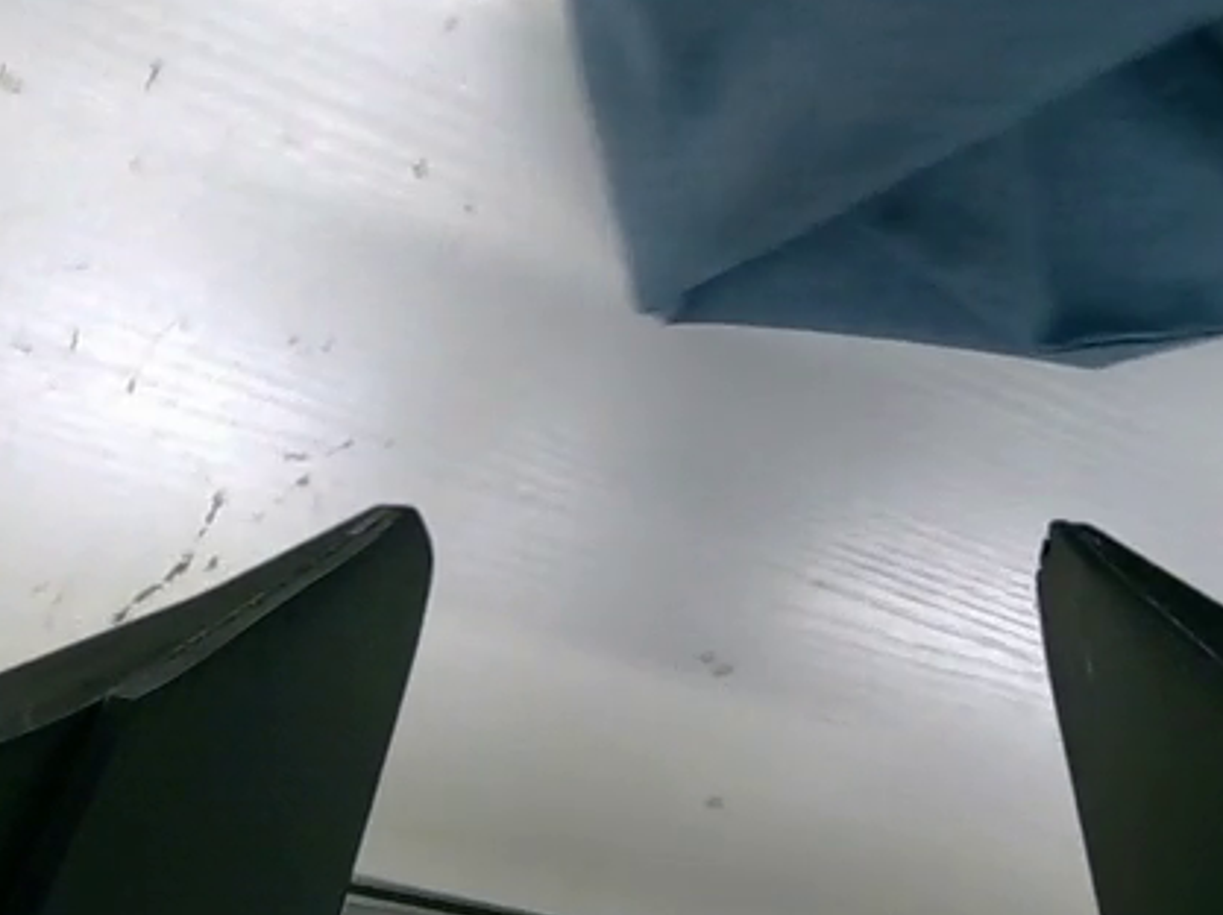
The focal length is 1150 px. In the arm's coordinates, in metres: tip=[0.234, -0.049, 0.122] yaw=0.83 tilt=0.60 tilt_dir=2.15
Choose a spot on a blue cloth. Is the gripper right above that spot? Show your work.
Blue cloth: pixel (1139, 92)
Where the gripper would land: (664, 343)
Error right in the picture ~ 0.095 m
Error up in the picture ~ 0.055 m
Picture right, in the arm's axes = (cos(yaw), sin(yaw)) = (cos(0.83), sin(0.83)) = (0.675, 0.738)
Picture up, in the arm's axes = (-sin(yaw), cos(yaw)) = (-0.738, 0.675)
Move = error right * picture right + error up * picture up = 0.095 * (0.675, 0.738) + 0.055 * (-0.738, 0.675) = (0.024, 0.107) m
Target = tip + move = (0.234, -0.049) + (0.024, 0.107) = (0.258, 0.058) m
Distance to move = sqrt(0.024**2 + 0.107**2) = 0.110 m
Lined up (within 0.02 m)? 0.110 >= 0.02, so no
